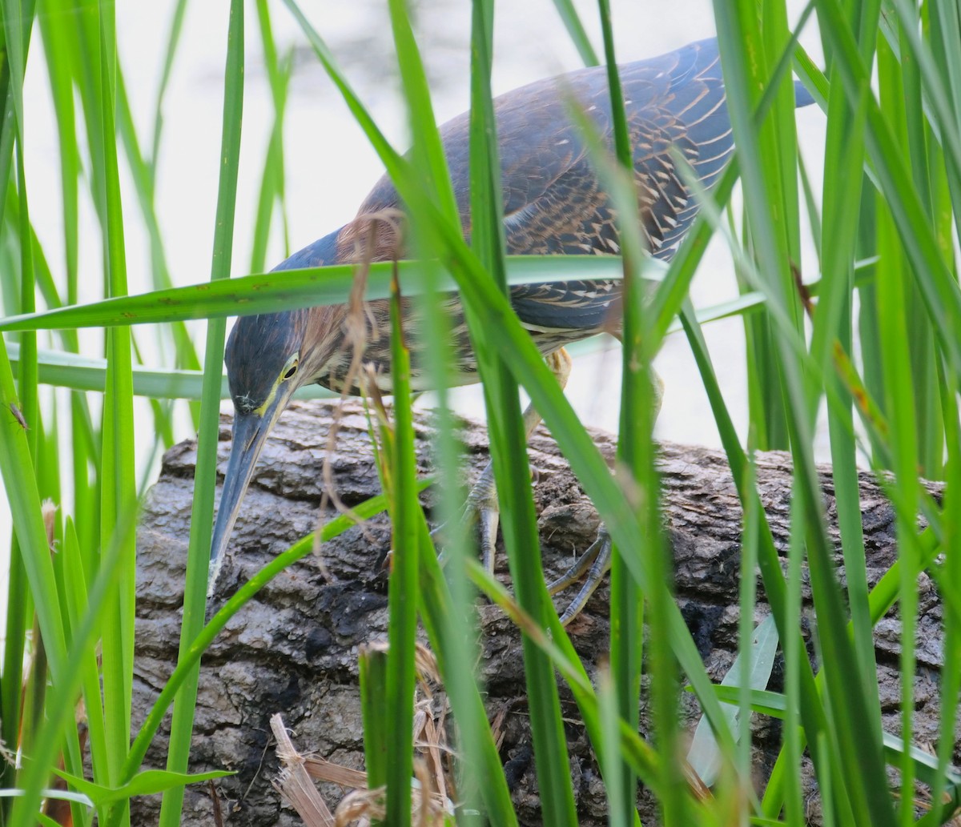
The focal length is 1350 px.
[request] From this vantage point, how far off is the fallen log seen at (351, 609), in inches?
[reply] 24.4 inches.
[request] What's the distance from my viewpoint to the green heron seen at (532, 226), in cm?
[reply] 75.0 centimetres.
